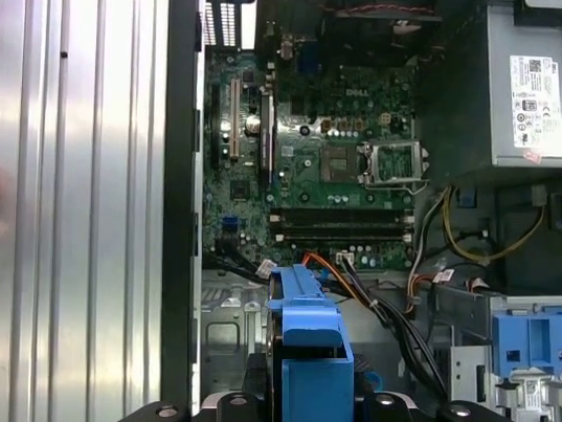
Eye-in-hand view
Work out whether point (282, 3) or point (332, 180) is the more distant one. Answer in a sentence.
Depth comparison of point (282, 3) and point (332, 180): the farther is point (332, 180).
Tell me the distance from the camera to point (404, 254). Answer in a sentence.
The depth of point (404, 254) is 47.0 cm.
Length of the straight line joining point (332, 180) and point (147, 159)? Answer in a sentence.
Point (332, 180) and point (147, 159) are 21.0 cm apart.
how far away is point (235, 26) from point (282, 3)
Answer in a sentence.
The distance from point (282, 3) to point (235, 26) is 6.9 cm.
distance from camera to point (114, 266)? Answer in a sentence.
The estimated depth of point (114, 266) from the camera is 45.5 cm.
What depth does the camera see point (147, 159) at? Answer in a sentence.
The distance between the lens and point (147, 159) is 46.8 cm.
Distance of point (235, 26) from the lens? Answer in a sentence.
Looking through the camera, point (235, 26) is about 41.2 cm away.
depth of point (37, 105)
Answer in a sentence.
The camera's distance to point (37, 105) comes out to 46.3 cm.
